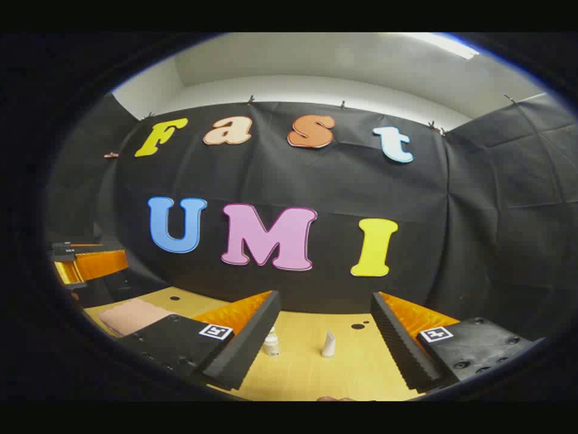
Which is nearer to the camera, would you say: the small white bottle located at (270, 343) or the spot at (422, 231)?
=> the small white bottle located at (270, 343)
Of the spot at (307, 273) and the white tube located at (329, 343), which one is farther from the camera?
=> the spot at (307, 273)
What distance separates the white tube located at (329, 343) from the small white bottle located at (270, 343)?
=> roughly 0.173 meters
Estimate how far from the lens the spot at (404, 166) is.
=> roughly 0.632 meters
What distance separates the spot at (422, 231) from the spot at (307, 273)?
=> roughly 0.540 meters
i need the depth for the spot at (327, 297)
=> roughly 0.690 meters
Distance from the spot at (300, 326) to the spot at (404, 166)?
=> roughly 0.884 meters
